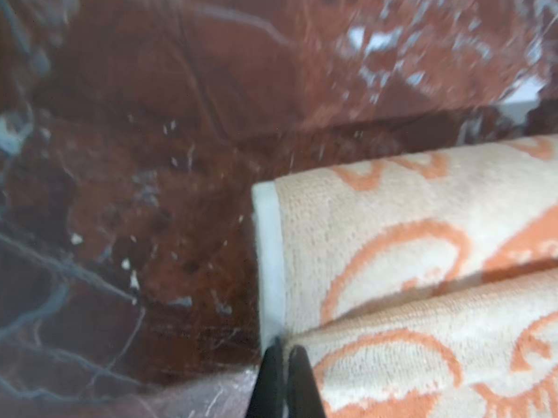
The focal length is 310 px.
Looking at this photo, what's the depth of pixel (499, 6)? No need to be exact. Around 11 cm.
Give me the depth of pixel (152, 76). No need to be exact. About 9 cm from the camera.
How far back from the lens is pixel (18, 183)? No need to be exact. It's roughly 9 cm from the lens.
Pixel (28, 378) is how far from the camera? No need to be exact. That's 10 cm.
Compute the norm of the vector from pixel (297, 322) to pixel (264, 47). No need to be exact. roughly 8 cm
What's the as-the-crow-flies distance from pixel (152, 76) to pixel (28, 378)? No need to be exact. Estimated: 9 cm.
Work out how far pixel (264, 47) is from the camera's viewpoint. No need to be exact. 10 cm.
